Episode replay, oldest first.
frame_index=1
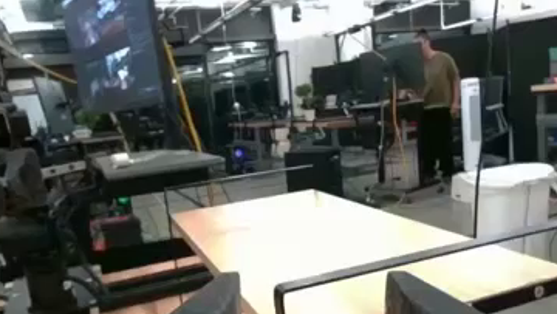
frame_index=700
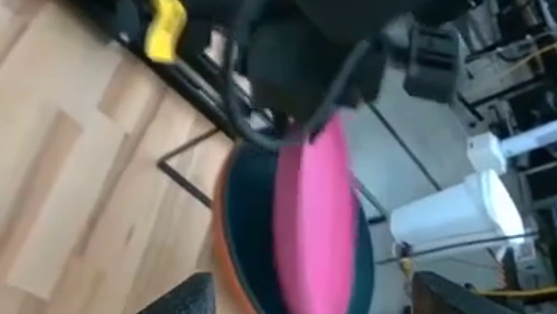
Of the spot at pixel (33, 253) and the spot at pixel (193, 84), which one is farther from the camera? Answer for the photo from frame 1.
The spot at pixel (193, 84) lies farther out.
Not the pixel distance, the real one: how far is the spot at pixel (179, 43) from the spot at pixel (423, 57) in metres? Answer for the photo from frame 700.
The distance is about 0.15 m.
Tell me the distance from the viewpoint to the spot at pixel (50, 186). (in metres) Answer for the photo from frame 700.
Somewhere near 0.46 m.
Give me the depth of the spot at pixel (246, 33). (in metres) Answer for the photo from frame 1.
Estimated at 5.33 m.
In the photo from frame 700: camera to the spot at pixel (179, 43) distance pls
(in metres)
Maybe 0.33 m.
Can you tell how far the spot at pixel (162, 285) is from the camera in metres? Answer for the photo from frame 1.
It's about 0.74 m away.
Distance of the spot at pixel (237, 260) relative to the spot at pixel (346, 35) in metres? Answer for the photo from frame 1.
They're about 5.07 m apart.
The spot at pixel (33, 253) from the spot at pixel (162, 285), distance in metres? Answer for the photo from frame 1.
It comes to 0.19 m.
